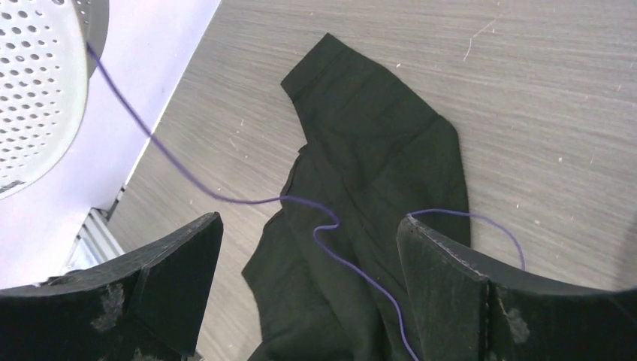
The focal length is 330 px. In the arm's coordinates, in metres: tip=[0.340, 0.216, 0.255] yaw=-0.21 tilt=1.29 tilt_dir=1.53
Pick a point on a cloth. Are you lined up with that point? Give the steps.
Cloth: at (376, 165)
Spot straight below the gripper: (424, 271)
Gap right in the image ≈ -0.038 m
Gap up in the image ≈ 0.124 m
Image right, in the arm's axes = (cos(yaw), sin(yaw)) = (cos(-0.21), sin(-0.21)) = (0.978, -0.208)
Image up, in the arm's axes = (-sin(yaw), cos(yaw)) = (0.208, 0.978)
Move = gap right · image right + gap up · image up = -0.038 · (0.978, -0.208) + 0.124 · (0.208, 0.978) = (-0.011, 0.129) m
New position = tip + move = (0.340, 0.216) + (-0.011, 0.129) = (0.329, 0.345) m
Distance to move = √((-0.011)² + 0.129²) = 0.129 m
Lined up (within 0.02 m)? 0.129 ≥ 0.02, so no
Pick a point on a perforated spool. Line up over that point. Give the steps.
Perforated spool: at (37, 91)
Spot straight below the gripper: (424, 271)
Gap right in the image ≈ -0.066 m
Gap up in the image ≈ 0.040 m
Image right, in the arm's axes = (cos(yaw), sin(yaw)) = (cos(-0.21), sin(-0.21)) = (0.978, -0.208)
Image up, in the arm's axes = (-sin(yaw), cos(yaw)) = (0.208, 0.978)
Move = gap right · image right + gap up · image up = -0.066 · (0.978, -0.208) + 0.040 · (0.208, 0.978) = (-0.056, 0.053) m
New position = tip + move = (0.340, 0.216) + (-0.056, 0.053) = (0.284, 0.269) m
Distance to move = √((-0.056)² + 0.053²) = 0.077 m
Lined up before moving (within 0.02 m)? 0.077 ≥ 0.02, so no
